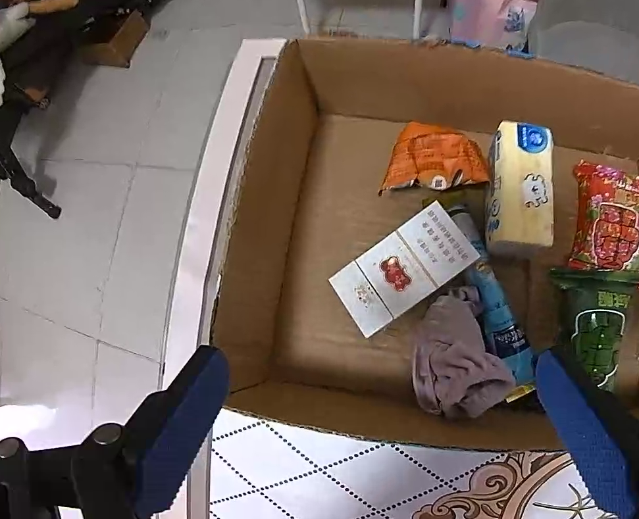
<question>What depth would a depth sensor at the camera report for the cardboard box at [273, 208]?</question>
<answer>around 29.9 centimeters</answer>
<question>Judging from the image, how far is the red packet at [612, 218] from the white carton at [408, 267]?</question>
<answer>around 18.2 centimeters</answer>
<question>Give me the difference in range between point [184, 99] and point [294, 299], the first being farther.</question>
<answer>around 96.5 centimeters</answer>
<question>Next, the distance between the orange packet at [434, 162] and the blue tube at [500, 313].</question>
<answer>around 12.7 centimeters</answer>
<question>If I'm looking through this camera, how far away is the green packet at [599, 326]?</question>
<answer>around 23.7 centimeters</answer>
<question>Need the farther of the mauve cloth at [457, 366] and the blue tube at [500, 313] from the camera.</question>
<answer>the blue tube</answer>
<question>the depth at the yellow tissue pack at [520, 188]?</question>
<answer>around 26.0 centimeters</answer>
<question>Say the depth of the white carton at [408, 267].</question>
<answer>around 29.9 centimeters</answer>
